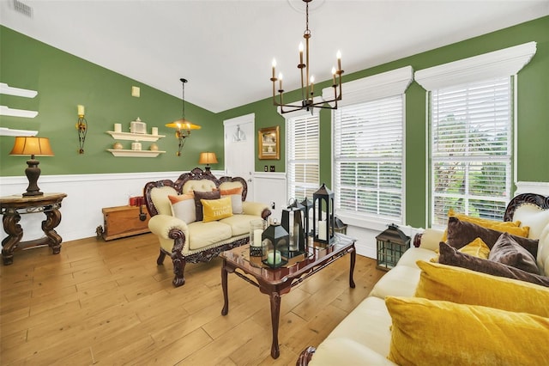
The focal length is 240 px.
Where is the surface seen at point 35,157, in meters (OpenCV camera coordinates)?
(-3.78, -0.40, 3.75)

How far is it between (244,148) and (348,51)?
288 centimetres

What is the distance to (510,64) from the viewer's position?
2.23 metres

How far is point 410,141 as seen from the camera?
2.88m

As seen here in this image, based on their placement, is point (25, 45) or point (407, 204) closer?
point (407, 204)

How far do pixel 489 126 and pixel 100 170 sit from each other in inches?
225

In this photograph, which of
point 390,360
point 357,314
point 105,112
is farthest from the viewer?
point 105,112

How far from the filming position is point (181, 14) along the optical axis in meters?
2.68

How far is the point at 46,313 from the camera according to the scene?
81.7 inches

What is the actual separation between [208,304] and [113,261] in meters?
1.82

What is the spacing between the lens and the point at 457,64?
2490 mm

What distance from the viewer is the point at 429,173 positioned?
2.78 m

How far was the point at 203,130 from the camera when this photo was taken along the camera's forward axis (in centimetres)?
575

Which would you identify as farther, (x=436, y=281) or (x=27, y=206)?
(x=27, y=206)

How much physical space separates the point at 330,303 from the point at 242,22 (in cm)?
307

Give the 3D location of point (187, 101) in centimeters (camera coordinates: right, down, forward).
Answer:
(-200, -186, 545)

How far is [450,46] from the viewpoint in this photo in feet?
8.46

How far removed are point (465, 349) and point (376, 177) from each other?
2783 millimetres

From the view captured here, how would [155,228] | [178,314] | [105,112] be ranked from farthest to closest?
[105,112], [155,228], [178,314]

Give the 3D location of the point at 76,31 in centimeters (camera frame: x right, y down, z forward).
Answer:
(-279, -213, 334)

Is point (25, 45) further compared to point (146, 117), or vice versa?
point (146, 117)

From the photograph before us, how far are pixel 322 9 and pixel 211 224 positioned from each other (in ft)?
8.55

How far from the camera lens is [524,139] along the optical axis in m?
2.22
